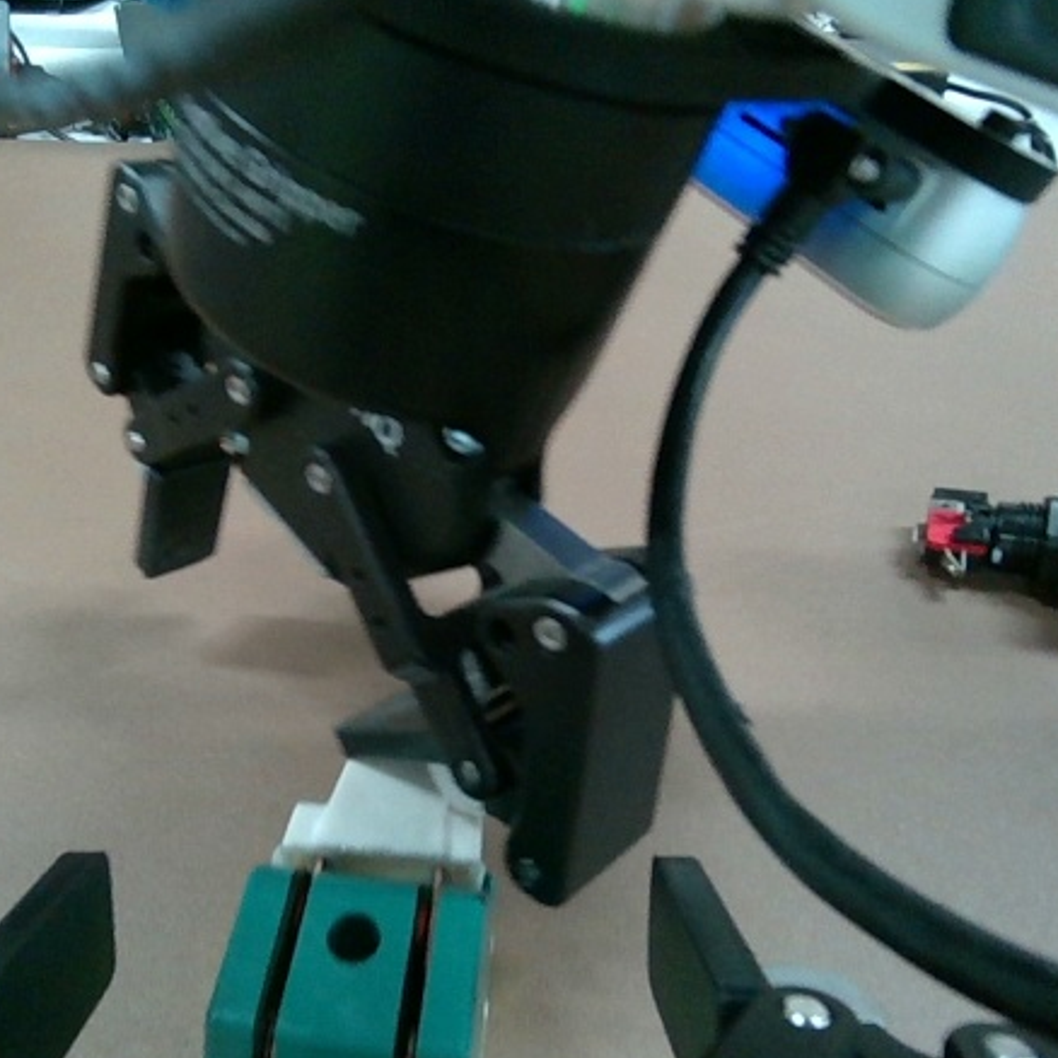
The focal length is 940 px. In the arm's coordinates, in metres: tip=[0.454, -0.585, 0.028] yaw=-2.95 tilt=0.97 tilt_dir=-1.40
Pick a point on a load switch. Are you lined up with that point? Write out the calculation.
Load switch: pixel (356, 1008)
Spot straight below the gripper: (381, 910)
Gap right in the picture ≈ -0.003 m
Gap up in the picture ≈ -0.022 m
Picture right, in the arm's axes = (cos(yaw), sin(yaw)) = (cos(-2.95), sin(-2.95)) = (-0.982, -0.190)
Picture up, in the arm's axes = (-sin(yaw), cos(yaw)) = (0.190, -0.982)
Move = gap right × picture right + gap up × picture up = -0.003 × (-0.982, -0.190) + (-0.022) × (0.190, -0.982) = (-0.001, 0.022) m
Target = tip + move = (0.454, -0.585) + (-0.001, 0.022) = (0.453, -0.563) m
Length of the move = √((-0.001)² + 0.022²) = 0.022 m
Lined up (within 0.02 m)? 0.022 ≥ 0.02, so no
